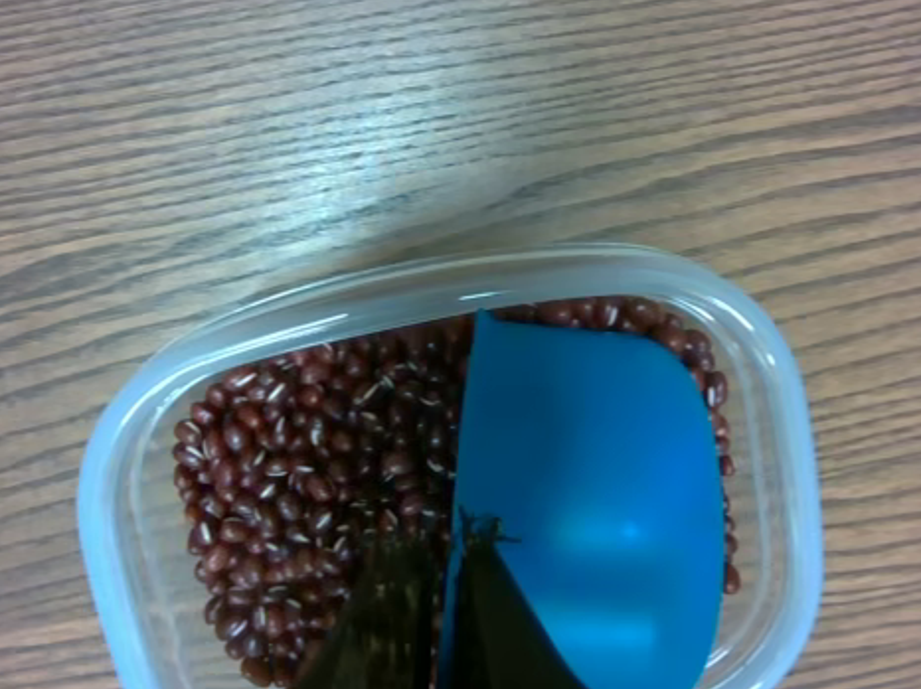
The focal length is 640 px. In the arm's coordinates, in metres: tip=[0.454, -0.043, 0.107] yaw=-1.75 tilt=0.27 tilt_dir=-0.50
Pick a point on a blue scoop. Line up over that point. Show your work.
Blue scoop: at (587, 460)
Spot straight below the gripper: (432, 438)
Gap right in the picture ≈ 0.027 m
Gap up in the picture ≈ 0.007 m (measured parallel to the ground, though from here the point appears below the landing spot)
Picture right, in the arm's axes = (cos(yaw), sin(yaw)) = (cos(-1.75), sin(-1.75)) = (-0.178, -0.984)
Picture up, in the arm's axes = (-sin(yaw), cos(yaw)) = (0.984, -0.178)
Move = gap right × picture right + gap up × picture up = 0.027 × (-0.178, -0.984) + 0.007 × (0.984, -0.178) = (0.002, -0.028) m
New position = tip + move = (0.454, -0.043) + (0.002, -0.028) = (0.456, -0.071) m
Length of the move = √(0.002² + (-0.028)²) = 0.028 m
Lined up before the move (within 0.02 m)? 0.028 ≥ 0.02, so no
